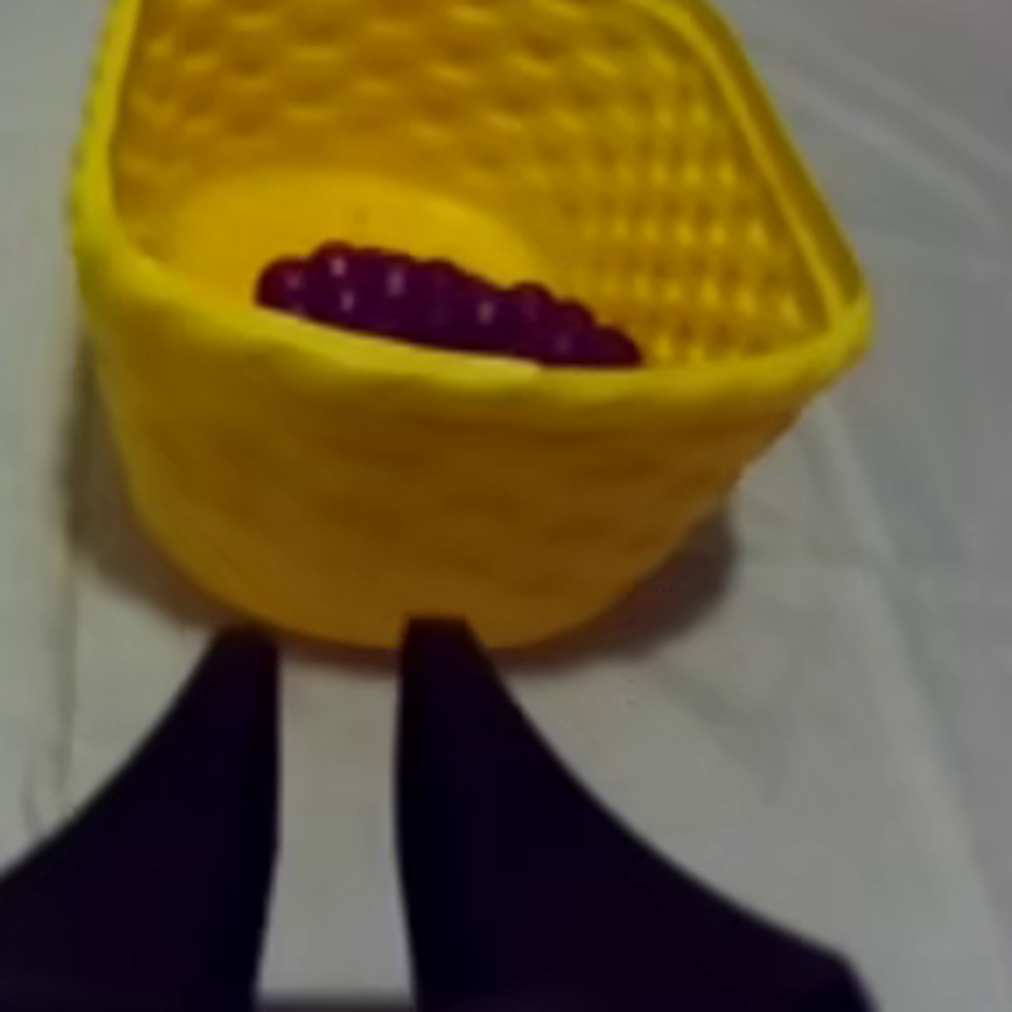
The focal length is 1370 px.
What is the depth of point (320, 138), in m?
0.438
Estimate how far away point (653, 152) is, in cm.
39.6
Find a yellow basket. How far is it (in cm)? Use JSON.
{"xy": [414, 78], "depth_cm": 43.1}
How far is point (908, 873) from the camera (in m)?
0.297
